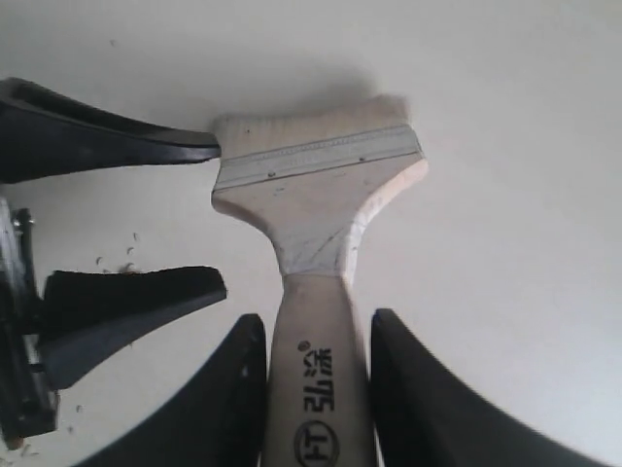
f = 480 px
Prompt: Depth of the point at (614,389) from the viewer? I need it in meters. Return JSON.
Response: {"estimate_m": 0.288}

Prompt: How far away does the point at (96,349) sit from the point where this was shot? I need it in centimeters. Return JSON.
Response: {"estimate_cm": 17.9}

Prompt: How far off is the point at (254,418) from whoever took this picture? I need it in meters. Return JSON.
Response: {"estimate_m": 0.095}

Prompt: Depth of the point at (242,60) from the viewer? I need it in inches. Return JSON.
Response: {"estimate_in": 10.3}

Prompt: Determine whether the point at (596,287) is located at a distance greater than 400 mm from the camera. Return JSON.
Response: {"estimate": false}

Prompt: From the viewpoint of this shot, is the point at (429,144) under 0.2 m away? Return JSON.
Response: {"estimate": false}

